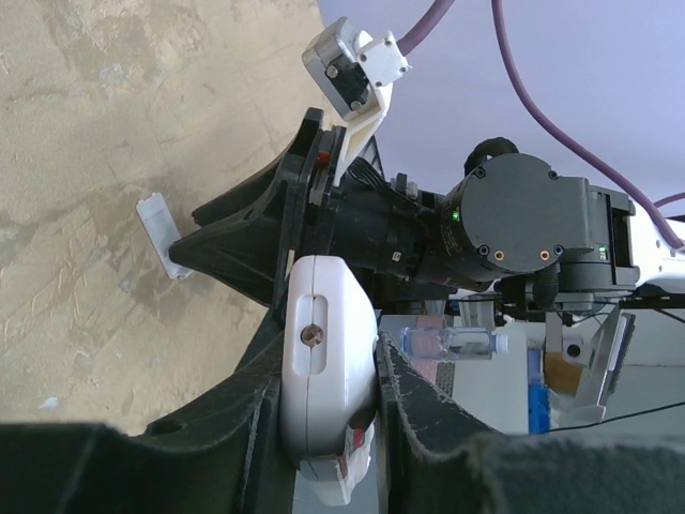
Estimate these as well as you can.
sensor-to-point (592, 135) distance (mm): 644
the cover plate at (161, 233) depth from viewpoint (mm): 317
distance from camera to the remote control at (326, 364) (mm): 98
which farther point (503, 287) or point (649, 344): point (649, 344)
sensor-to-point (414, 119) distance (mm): 697
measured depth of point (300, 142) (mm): 286
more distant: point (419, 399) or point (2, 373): point (2, 373)
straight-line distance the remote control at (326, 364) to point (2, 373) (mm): 200
